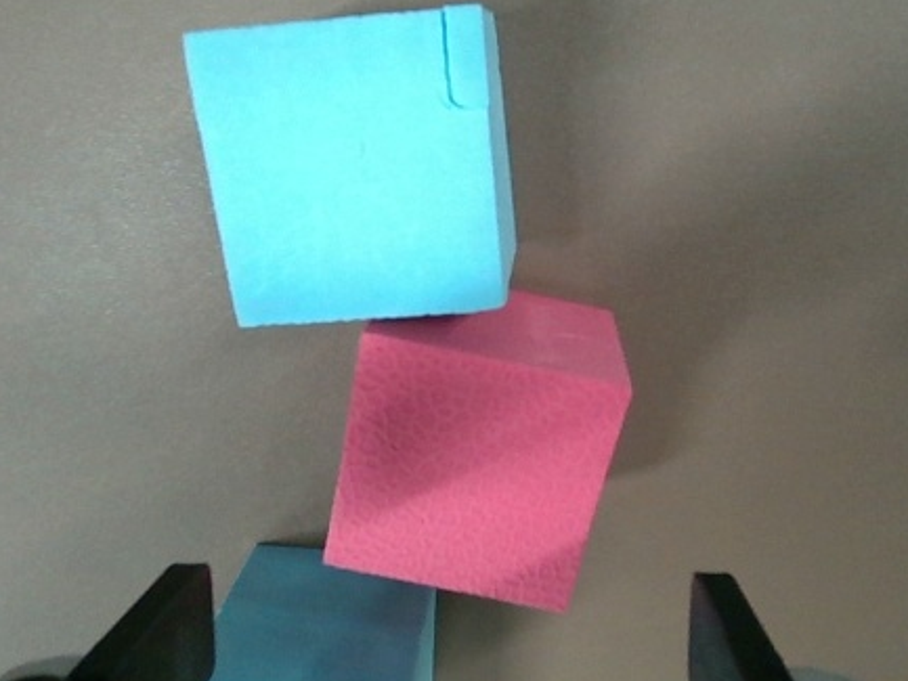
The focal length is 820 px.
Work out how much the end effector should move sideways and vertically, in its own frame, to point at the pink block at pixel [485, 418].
0.6 cm right, 3.7 cm up
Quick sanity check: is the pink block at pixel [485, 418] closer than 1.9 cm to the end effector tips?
nope
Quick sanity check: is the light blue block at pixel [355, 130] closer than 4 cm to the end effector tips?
nope
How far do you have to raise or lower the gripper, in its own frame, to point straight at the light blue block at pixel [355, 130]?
9.7 cm up
